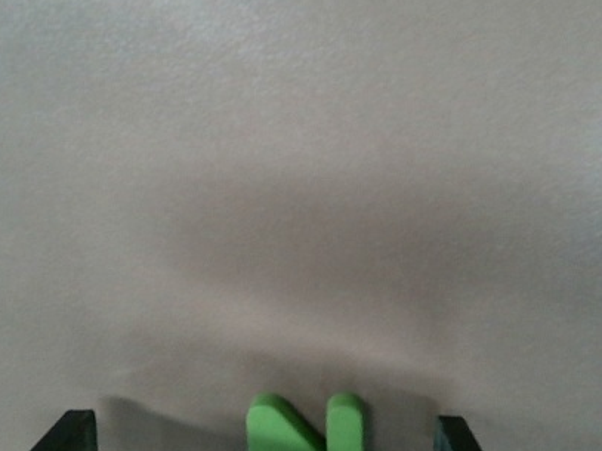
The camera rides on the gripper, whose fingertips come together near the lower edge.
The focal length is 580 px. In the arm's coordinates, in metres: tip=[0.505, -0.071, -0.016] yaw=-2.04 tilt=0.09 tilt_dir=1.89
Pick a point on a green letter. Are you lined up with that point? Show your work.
Green letter: at (286, 441)
Where the gripper would land: (265, 441)
Gap right in the picture ≈ 0.008 m
Gap up in the picture ≈ 0.009 m
Picture right, in the arm's axes = (cos(yaw), sin(yaw)) = (cos(-2.04), sin(-2.04)) = (-0.452, -0.892)
Picture up, in the arm's axes = (-sin(yaw), cos(yaw)) = (0.892, -0.452)
Move = gap right × picture right + gap up × picture up = 0.008 × (-0.452, -0.892) + 0.009 × (0.892, -0.452) = (0.004, -0.011) m
New position = tip + move = (0.505, -0.071) + (0.004, -0.011) = (0.509, -0.082) m
Distance to move = √(0.004² + (-0.011)²) = 0.012 m
Lined up (within 0.02 m)? 0.012 < 0.02, so yes
